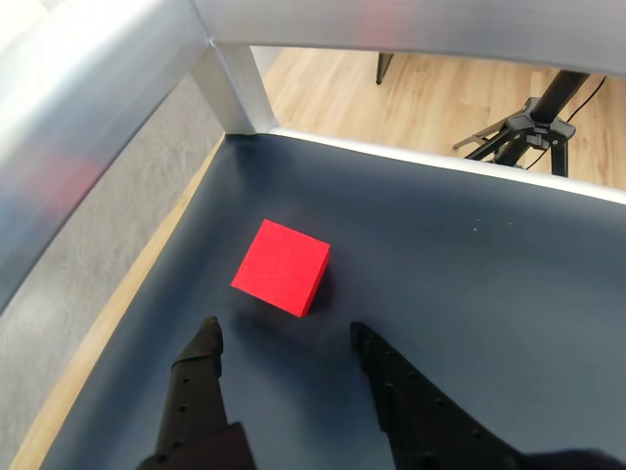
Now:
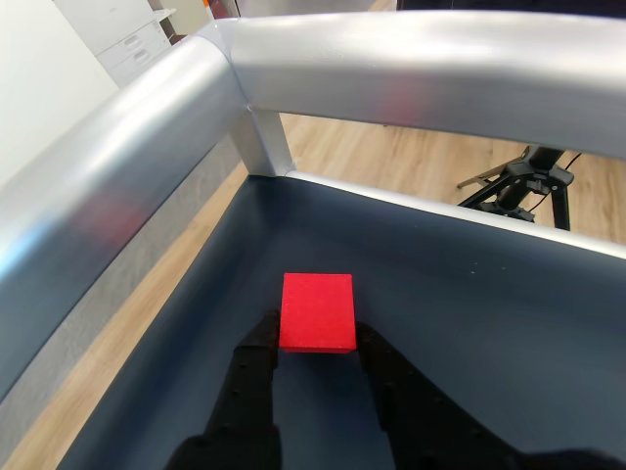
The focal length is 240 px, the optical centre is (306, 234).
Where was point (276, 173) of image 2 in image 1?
[256, 130]
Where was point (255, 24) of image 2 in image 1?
out of view
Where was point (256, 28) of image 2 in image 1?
out of view
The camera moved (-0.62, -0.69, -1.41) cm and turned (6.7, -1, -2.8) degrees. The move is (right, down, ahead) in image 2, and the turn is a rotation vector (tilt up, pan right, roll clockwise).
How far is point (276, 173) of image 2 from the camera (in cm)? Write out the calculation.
Same point in image 1: (256, 130)
Lens distortion: small
Corrected for the turn = (256, 130) rotated by (-6.7, 1, 2.8) degrees = (267, 160)
Disparity in y = 160 - 173 = -13 px
Pixels from centre = 160 - 234 = -74 px
Depth = (focal length * move down - pixels from centre * move ahead) / disparity = (240 * (-0.69) - (-74) * (-1.41)) / (-13) = (-165.6 - 104.34) / (-13) = -269.94 / (-13) = 20.8 cm
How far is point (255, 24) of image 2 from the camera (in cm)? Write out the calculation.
Same point in image 1: out of view, so can't triangulate
Estimated depth ~ 13.2 cm
